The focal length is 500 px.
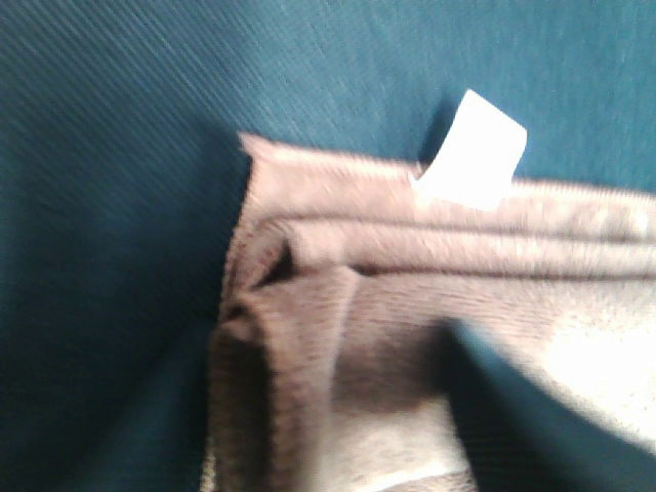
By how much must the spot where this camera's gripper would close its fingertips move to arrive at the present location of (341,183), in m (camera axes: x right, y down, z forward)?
(0.004, -0.042, 0.016)

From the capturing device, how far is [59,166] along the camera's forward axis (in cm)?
10.4

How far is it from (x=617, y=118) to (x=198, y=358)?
186 millimetres

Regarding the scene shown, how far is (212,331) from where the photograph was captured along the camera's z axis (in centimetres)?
10.8

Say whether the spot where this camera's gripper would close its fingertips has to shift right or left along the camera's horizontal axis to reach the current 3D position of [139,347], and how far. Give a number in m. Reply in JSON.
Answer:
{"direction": "left", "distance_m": 0.042}

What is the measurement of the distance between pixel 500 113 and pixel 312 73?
0.071 m

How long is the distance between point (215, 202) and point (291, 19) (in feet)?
0.165

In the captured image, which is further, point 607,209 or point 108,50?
point 607,209

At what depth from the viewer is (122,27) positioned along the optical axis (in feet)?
0.360

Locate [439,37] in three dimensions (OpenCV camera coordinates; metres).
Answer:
(0.034, -0.057, 0.155)

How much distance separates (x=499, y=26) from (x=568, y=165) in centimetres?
5.7

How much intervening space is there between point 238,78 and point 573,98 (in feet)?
0.427

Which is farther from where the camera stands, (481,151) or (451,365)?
(481,151)

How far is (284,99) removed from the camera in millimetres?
128

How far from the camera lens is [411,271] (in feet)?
0.465

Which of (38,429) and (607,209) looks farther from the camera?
(607,209)

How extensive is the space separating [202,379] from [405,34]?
4.28 inches

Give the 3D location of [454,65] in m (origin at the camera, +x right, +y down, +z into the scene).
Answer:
(0.040, -0.049, 0.158)

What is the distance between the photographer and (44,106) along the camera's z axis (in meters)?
0.102

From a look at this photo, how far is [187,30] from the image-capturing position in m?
0.116

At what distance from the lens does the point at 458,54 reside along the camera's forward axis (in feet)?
0.521

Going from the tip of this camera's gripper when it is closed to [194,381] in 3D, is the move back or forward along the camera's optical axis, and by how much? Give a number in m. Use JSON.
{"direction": "back", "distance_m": 0.027}

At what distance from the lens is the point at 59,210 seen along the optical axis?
0.105 meters

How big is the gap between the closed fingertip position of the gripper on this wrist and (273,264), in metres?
0.025

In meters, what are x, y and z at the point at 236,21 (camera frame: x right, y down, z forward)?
(-0.022, -0.049, 0.122)
